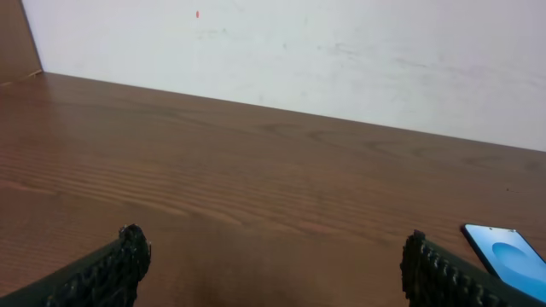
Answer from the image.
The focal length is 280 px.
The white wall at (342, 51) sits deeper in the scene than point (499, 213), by 14.1 cm.
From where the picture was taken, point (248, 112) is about 58.3 cm away.
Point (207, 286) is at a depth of 25.5 cm.
